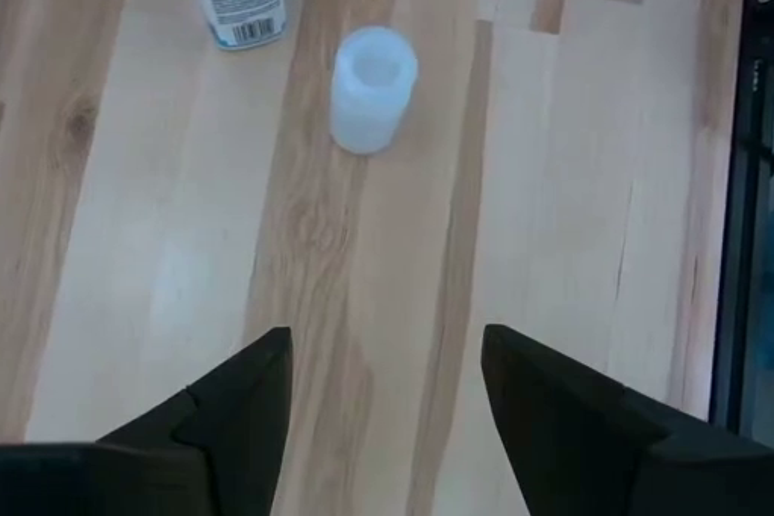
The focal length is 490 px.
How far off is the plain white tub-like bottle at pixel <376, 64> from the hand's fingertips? about 12.2 cm
